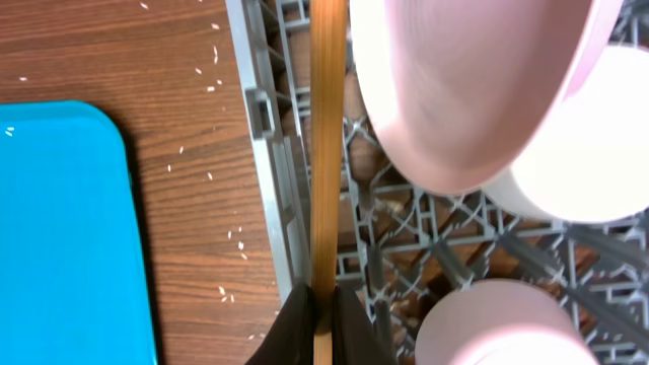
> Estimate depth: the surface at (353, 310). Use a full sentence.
The camera sees the surface at (353, 310) at a depth of 7.5 centimetres.
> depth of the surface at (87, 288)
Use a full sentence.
The estimated depth of the surface at (87, 288) from the camera is 33.4 centimetres.
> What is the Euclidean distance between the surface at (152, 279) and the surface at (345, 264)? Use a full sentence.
From the surface at (152, 279) to the surface at (345, 264) it is 19.4 centimetres.
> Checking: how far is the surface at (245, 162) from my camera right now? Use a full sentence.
From where the picture was taken, the surface at (245, 162) is about 29.9 centimetres away.
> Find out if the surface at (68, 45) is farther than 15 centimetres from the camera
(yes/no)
Yes.
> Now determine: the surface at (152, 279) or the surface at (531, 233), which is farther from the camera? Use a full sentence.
Looking at the surface at (152, 279) and the surface at (531, 233), the one further back is the surface at (152, 279).
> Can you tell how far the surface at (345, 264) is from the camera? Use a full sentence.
The camera is separated from the surface at (345, 264) by 29.3 centimetres.
